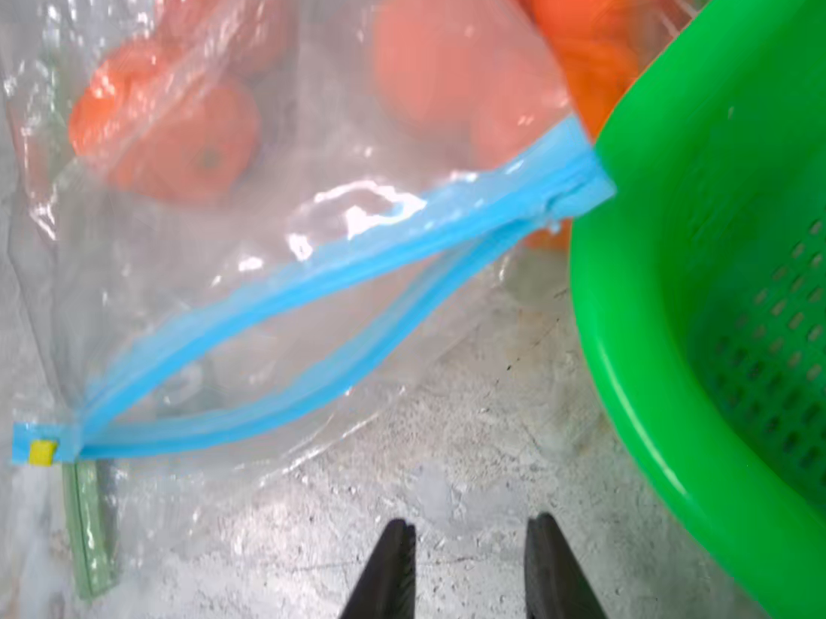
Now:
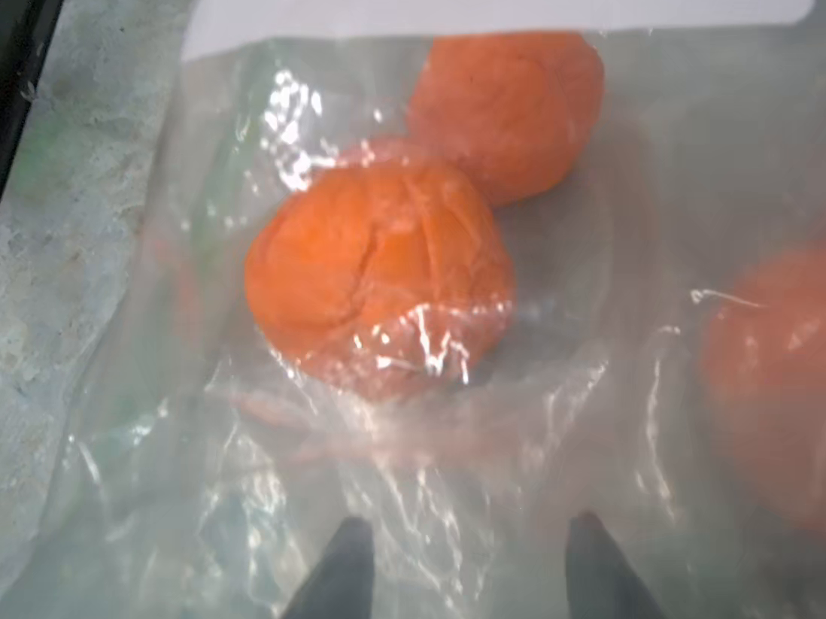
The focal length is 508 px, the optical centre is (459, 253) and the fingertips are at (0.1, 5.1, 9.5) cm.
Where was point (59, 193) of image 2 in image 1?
out of view
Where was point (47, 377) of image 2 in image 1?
[3, 313]
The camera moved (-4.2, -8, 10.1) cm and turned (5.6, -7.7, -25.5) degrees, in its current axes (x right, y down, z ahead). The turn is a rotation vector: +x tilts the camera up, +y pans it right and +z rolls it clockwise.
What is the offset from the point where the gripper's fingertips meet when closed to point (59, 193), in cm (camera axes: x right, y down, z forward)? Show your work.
Same point in image 1: out of view, so can't triangulate
Estimated depth ≈ 22.5 cm
Right of the camera ≈ -17.8 cm
Down from the camera ≈ -2.5 cm
Offset = (right, down, depth) - fingertips = (-17.8, -2.5, 22.5) - (0.1, 5.1, 9.5) = (-17.9, -7.6, 13.0) cm
Is that point where the fingertips would close? no
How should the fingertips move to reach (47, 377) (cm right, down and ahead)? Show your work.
Same point in image 1: (3, 313)
Lens distortion: small
Corrected for the turn = (3, 313) rotated by (-5.6, 7.7, 25.5) degrees = (119, 185)
Disparity in y = 185 - 377 = -192 px
Pixels from centre = 185 - 253 = -68 px
Depth = (focal length × move down - pixels from centre × move ahead) / disparity = (508 × (-8) - (-68) × 10.1) / (-192) = (-4064 - (-686.8)) / (-192) = -3377.2 / (-192) = 17.6 cm
Right of the camera ≈ -14.3 cm
Down from the camera ≈ 4.0 cm
Offset = (right, down, depth) - fingertips = (-14.3, 4.0, 17.6) - (0.1, 5.1, 9.5) = (-14.4, -1.1, 8.1) cm
Is that point where the fingertips would close? no
